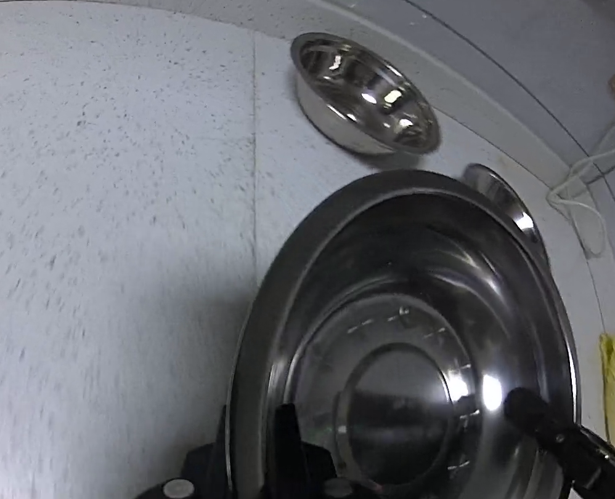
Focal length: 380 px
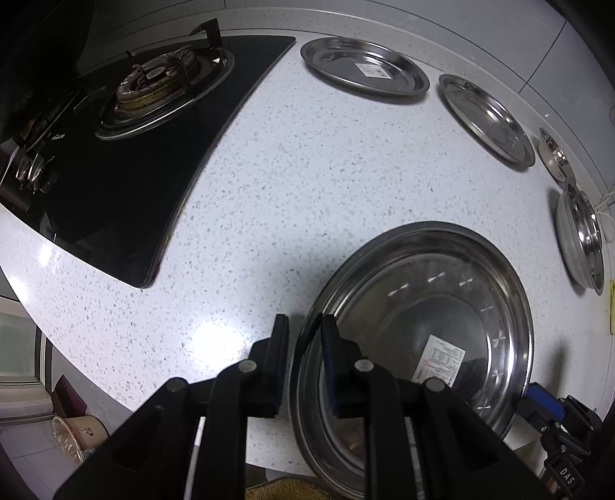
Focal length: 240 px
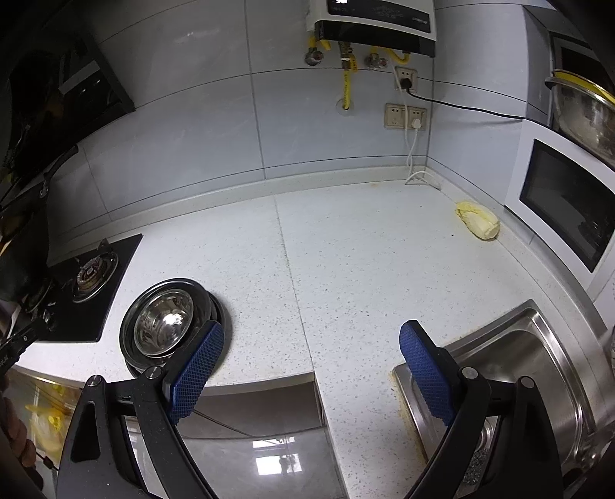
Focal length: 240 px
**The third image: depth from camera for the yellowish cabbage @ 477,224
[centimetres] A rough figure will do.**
48 cm

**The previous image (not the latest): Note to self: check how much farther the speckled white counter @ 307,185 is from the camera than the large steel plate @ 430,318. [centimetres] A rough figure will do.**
3 cm

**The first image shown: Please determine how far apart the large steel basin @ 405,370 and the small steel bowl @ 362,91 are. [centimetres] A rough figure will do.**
22 cm

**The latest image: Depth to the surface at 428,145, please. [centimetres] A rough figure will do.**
71 cm

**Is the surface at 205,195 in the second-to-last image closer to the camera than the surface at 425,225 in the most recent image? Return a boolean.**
True

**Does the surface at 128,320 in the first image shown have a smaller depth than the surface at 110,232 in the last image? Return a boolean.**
True

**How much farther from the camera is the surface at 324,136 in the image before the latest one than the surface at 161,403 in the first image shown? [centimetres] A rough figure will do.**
5 cm

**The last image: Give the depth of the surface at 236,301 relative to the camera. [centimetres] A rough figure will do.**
40 cm

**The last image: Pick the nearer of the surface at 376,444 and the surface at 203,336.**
The surface at 203,336

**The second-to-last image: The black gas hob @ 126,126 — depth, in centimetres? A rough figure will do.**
17 cm

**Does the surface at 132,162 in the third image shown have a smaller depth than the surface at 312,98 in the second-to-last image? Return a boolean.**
False

